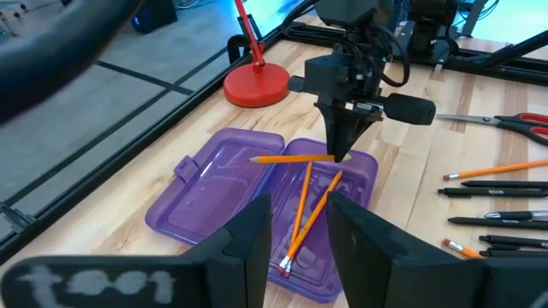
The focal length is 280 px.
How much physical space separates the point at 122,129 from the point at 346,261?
2.163 m

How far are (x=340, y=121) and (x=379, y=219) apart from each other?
0.929ft

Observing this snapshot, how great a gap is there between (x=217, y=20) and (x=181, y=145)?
3231 mm

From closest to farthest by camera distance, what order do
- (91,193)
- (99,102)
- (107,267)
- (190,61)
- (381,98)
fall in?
(107,267), (381,98), (91,193), (99,102), (190,61)

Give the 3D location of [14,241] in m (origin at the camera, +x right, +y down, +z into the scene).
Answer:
(-0.355, 0.116, 0.374)

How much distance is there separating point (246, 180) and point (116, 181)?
8.61 inches

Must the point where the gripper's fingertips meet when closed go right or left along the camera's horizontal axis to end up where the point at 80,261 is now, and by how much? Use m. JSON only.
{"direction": "left", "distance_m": 0.035}

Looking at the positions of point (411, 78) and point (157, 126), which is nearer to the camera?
point (157, 126)

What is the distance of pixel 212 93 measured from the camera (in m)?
0.618

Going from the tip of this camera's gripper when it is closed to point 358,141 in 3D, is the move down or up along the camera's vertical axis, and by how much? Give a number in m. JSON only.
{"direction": "up", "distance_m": 0.045}

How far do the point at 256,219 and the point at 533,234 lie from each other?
1.400 ft

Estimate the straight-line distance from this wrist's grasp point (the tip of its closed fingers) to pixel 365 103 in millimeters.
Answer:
248

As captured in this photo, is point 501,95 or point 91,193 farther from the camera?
point 501,95

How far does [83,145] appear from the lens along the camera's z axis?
184.5cm

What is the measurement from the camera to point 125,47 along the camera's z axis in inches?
115.04

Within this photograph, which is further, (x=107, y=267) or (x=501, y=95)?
(x=501, y=95)

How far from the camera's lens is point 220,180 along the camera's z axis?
17.36 inches

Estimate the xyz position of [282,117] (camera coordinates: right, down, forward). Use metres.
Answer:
(0.012, -0.077, 0.544)

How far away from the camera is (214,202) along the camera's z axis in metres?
0.413

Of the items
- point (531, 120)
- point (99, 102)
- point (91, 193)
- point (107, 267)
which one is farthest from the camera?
point (99, 102)

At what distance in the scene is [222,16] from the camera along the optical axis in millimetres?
3347

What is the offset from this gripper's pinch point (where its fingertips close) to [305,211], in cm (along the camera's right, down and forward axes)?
(3.1, 5.8, 27.8)

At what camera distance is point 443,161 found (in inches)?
17.19

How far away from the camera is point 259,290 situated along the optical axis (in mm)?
76

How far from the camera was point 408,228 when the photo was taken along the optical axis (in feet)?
1.187

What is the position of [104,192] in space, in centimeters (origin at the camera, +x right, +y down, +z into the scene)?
(-27.5, 5.7, 44.3)

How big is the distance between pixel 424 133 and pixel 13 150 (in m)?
2.469
